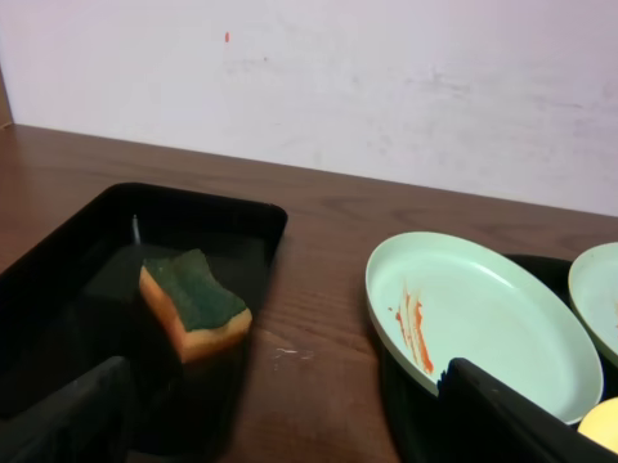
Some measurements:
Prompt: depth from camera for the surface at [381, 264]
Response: It's roughly 35.8 centimeters from the lens.

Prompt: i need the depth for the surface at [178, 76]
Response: Roughly 56.1 centimeters.

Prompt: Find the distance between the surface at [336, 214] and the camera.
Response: About 51.1 centimeters from the camera.

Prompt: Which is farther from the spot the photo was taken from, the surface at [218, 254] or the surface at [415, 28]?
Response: The surface at [415, 28] is farther.

